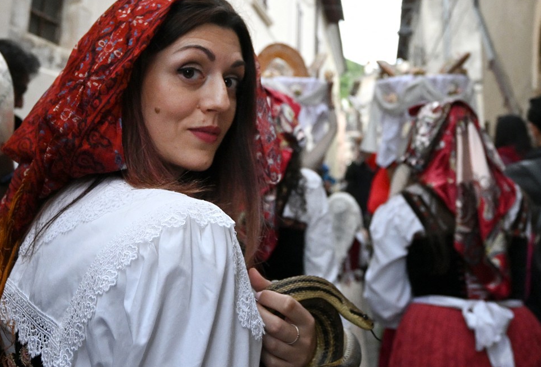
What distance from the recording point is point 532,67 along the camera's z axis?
7250 mm

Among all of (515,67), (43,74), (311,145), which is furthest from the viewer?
(515,67)

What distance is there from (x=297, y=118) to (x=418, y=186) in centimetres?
91

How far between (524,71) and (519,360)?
6.29 m

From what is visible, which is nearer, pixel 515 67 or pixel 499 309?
pixel 499 309

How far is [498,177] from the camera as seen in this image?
9.28ft

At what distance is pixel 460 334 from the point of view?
264 cm

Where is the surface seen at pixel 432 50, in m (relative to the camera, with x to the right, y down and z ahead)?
(5.44, -4.46, 18.79)

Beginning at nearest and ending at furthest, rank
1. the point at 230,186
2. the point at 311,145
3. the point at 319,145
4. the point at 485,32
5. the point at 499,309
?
1. the point at 230,186
2. the point at 499,309
3. the point at 319,145
4. the point at 311,145
5. the point at 485,32

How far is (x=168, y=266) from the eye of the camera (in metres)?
0.95

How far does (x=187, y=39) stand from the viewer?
1.29m

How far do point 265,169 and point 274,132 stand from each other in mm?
164

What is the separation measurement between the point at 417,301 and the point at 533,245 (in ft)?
2.22

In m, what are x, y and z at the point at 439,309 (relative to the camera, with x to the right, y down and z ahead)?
(0.82, 0.61, 2.72)

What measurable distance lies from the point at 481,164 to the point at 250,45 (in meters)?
1.69

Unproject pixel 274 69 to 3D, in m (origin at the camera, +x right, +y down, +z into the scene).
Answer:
(0.04, -1.05, 5.25)

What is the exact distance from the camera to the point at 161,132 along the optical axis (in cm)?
129

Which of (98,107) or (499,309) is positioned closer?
(98,107)

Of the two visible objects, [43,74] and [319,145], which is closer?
[43,74]

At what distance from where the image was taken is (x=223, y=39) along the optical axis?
136 cm

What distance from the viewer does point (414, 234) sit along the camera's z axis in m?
2.75

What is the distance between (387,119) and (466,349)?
2945mm

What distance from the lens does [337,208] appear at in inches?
227
